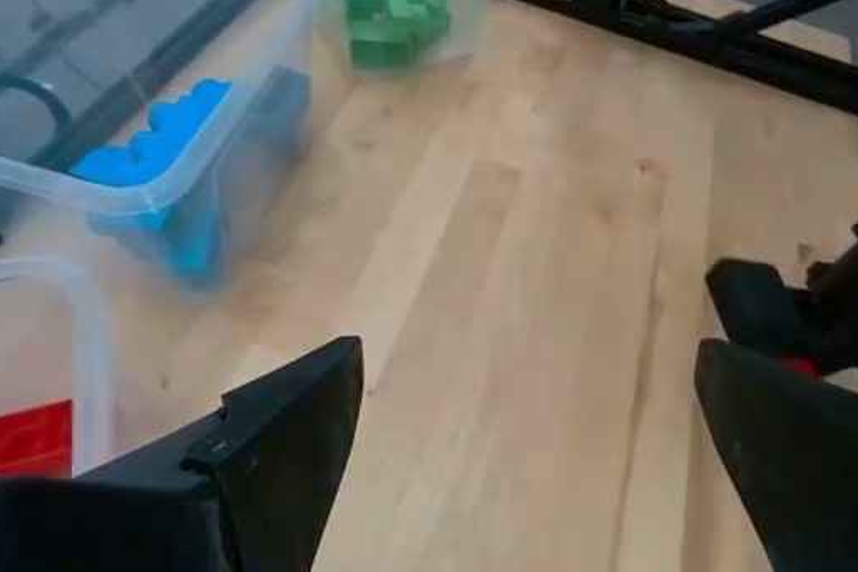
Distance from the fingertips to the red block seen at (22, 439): 338 millimeters.
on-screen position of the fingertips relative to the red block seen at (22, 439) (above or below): Above.
